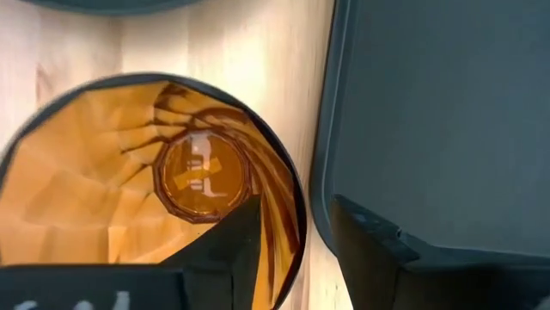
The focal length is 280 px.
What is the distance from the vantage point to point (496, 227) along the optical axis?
0.228 metres

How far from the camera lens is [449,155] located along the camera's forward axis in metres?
0.219

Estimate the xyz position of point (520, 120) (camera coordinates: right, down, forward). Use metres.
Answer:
(0.201, -0.030, 0.223)

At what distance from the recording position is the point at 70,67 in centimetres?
18.0

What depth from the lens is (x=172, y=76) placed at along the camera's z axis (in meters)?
0.184

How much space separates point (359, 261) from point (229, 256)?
38 mm

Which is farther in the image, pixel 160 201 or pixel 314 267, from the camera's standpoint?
pixel 314 267

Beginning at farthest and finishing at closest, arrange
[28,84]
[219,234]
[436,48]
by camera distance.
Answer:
[436,48], [28,84], [219,234]

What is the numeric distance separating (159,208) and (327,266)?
132 millimetres

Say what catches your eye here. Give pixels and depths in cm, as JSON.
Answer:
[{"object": "tray", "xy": [412, 129], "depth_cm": 21.3}]

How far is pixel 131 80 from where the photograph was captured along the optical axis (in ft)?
0.576

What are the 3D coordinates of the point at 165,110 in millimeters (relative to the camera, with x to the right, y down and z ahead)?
(-70, -30, 182)

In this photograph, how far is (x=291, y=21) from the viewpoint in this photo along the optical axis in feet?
0.640

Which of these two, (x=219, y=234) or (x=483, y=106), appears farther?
(x=483, y=106)

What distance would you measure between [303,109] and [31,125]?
0.178m

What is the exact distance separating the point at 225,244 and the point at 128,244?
0.155m

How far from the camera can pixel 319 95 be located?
0.202 metres

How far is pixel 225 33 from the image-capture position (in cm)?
19.0
